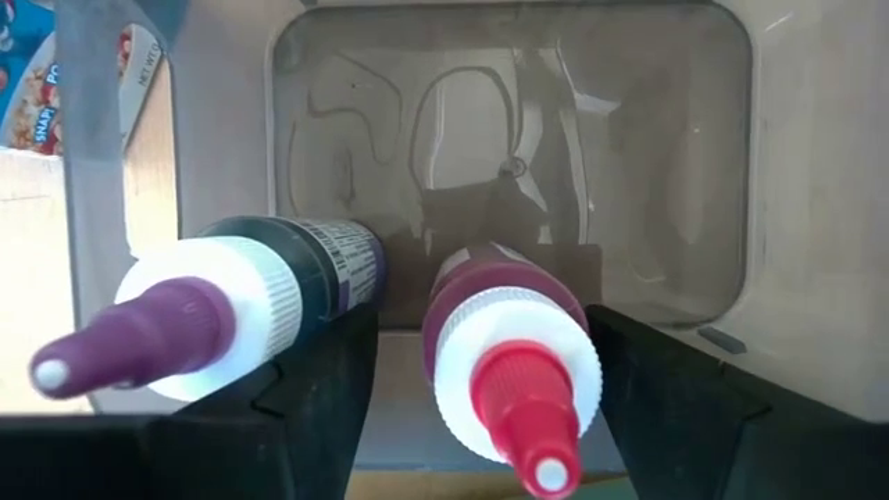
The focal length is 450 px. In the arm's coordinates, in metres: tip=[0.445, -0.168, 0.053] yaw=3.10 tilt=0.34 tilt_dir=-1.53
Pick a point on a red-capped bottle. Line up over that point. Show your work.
Red-capped bottle: at (513, 364)
Spot straight below the gripper: (487, 324)
Error right in the image ≈ 0.001 m
Error up in the image ≈ 0.002 m
Image right, in the arm's axes = (cos(yaw), sin(yaw)) = (cos(3.10), sin(3.10)) = (-0.999, 0.042)
Image up, in the arm's axes = (-sin(yaw), cos(yaw)) = (-0.042, -0.999)
Move = error right × image right + error up × image up = 0.001 × (-0.999, 0.042) + 0.002 × (-0.042, -0.999) = (-0.001, -0.002) m
Goal = tip + move = (0.445, -0.168) + (-0.001, -0.002) = (0.444, -0.170) m
Length of the move = √((-0.001)² + (-0.002)²) = 0.002 m
Lined up to begin with (within 0.02 m)? 0.002 < 0.02, so yes
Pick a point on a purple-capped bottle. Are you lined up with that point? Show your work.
Purple-capped bottle: at (209, 322)
Spot straight below the gripper: (487, 324)
Error right in the image ≈ -0.043 m
Error up in the image ≈ 0.007 m
Image right, in the arm's axes = (cos(yaw), sin(yaw)) = (cos(3.10), sin(3.10)) = (-0.999, 0.042)
Image up, in the arm's axes = (-sin(yaw), cos(yaw)) = (-0.042, -0.999)
Move = error right × image right + error up × image up = -0.043 × (-0.999, 0.042) + 0.007 × (-0.042, -0.999) = (0.043, -0.009) m
Goal = tip + move = (0.445, -0.168) + (0.043, -0.009) = (0.488, -0.177) m
Length of the move = √(0.043² + (-0.009)²) = 0.044 m
Lined up (within 0.02 m)? 0.044 ≥ 0.02, so no
